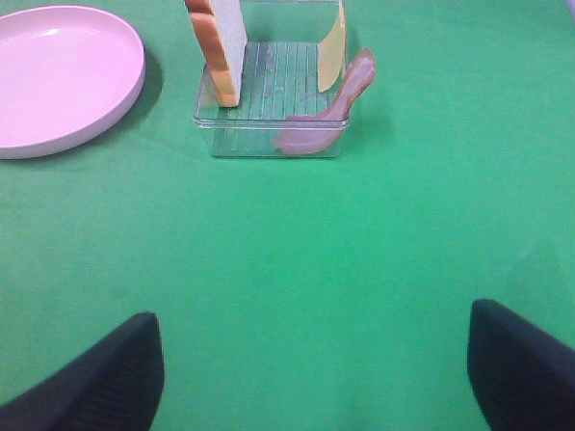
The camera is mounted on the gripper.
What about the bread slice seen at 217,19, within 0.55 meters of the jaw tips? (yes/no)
Yes
